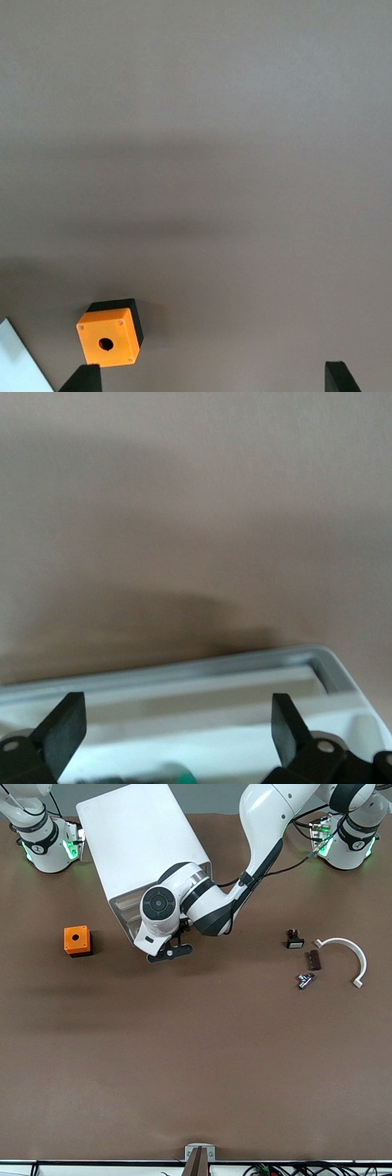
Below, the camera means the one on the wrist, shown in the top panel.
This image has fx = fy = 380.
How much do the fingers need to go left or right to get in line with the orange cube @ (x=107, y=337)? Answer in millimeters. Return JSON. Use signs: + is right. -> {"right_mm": -177}
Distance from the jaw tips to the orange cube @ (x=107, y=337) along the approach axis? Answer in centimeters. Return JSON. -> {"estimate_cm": 37.5}
